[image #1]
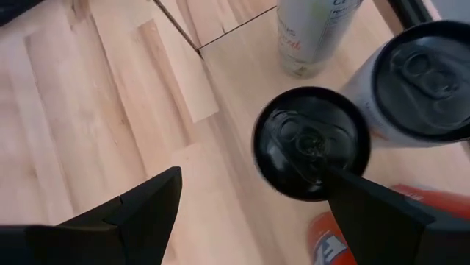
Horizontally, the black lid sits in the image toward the right.
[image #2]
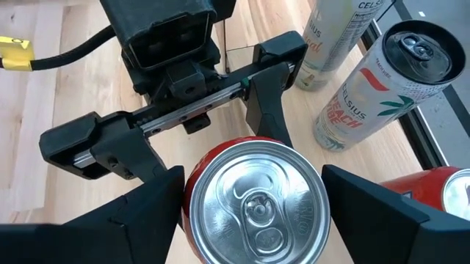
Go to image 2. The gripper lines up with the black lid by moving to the right.
